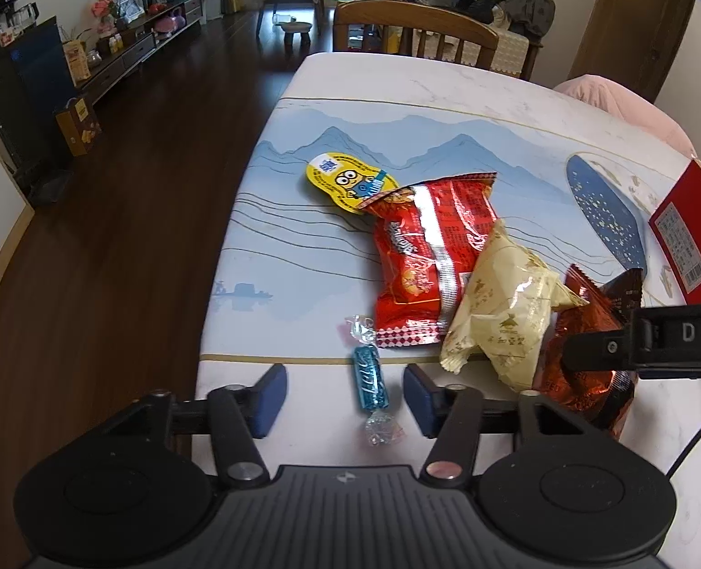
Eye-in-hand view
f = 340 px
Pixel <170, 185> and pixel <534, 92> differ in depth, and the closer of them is pixel <534, 92>.
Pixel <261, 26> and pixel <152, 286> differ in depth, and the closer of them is pixel <152, 286>.
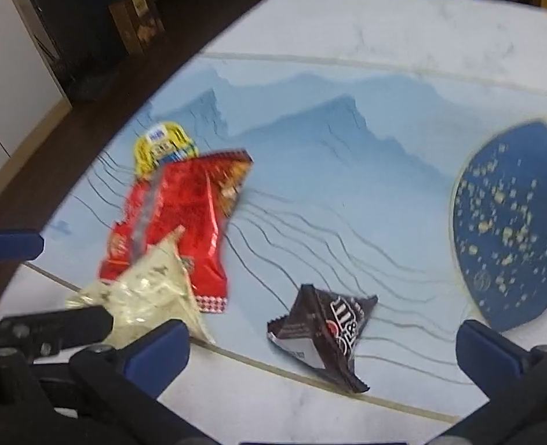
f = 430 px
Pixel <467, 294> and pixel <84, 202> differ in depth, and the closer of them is pixel <467, 294>.
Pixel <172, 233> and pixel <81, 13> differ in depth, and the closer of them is pixel <172, 233>.
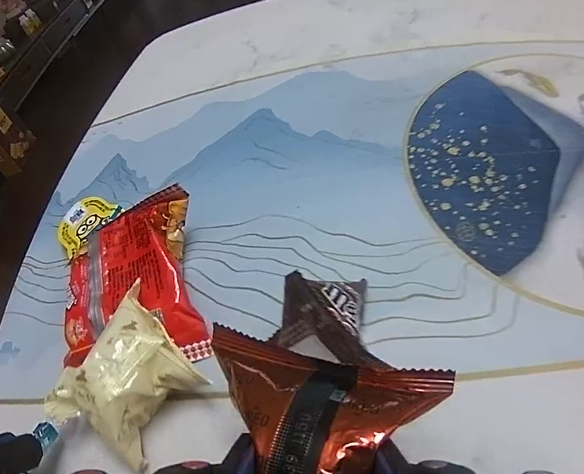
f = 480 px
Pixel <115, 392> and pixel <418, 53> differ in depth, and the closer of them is pixel <115, 392>.
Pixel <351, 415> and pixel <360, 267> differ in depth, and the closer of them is pixel <351, 415>.
